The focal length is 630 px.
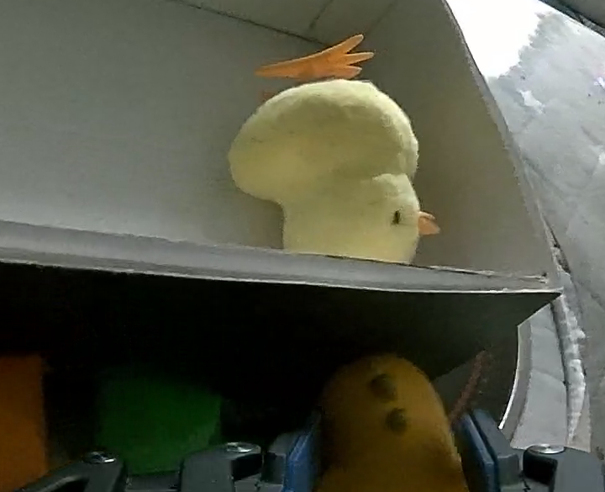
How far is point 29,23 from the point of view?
0.236 metres

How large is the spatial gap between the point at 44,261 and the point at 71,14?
0.571 feet

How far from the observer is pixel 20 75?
0.220 meters

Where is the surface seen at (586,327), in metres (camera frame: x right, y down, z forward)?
(0.147, 0.042, 0.302)

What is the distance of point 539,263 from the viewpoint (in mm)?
201

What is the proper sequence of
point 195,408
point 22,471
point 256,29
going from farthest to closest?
1. point 256,29
2. point 195,408
3. point 22,471

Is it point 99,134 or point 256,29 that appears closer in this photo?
point 99,134

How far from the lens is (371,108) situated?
0.211 m

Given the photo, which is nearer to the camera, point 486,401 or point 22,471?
point 22,471

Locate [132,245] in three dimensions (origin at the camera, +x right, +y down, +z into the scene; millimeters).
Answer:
(-36, 0, 129)

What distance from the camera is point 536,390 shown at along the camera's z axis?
265 millimetres

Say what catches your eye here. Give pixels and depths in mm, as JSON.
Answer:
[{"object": "box", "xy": [138, 261], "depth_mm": 127}]

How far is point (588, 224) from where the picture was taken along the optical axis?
361mm

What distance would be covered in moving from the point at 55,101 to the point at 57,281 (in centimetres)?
12.3

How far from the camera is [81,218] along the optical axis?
0.660 ft

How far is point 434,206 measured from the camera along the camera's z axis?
25.6 cm

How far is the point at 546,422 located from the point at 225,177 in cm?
17.4

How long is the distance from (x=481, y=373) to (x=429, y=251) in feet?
0.191
